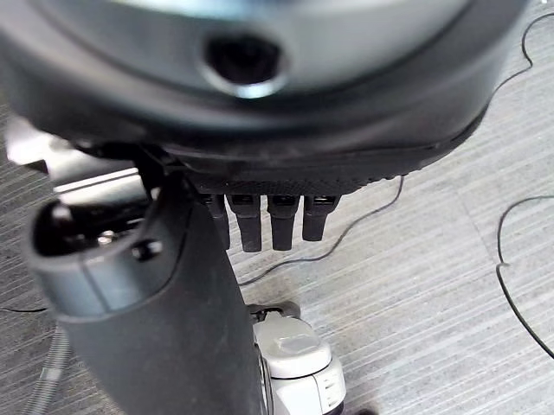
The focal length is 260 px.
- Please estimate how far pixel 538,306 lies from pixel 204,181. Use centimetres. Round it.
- 78 centimeters
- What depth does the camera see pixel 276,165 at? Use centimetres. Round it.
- 7 centimeters
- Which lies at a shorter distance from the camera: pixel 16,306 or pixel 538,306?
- pixel 538,306
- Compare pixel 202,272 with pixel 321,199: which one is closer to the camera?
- pixel 202,272
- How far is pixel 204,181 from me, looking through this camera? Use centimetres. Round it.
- 8 centimeters
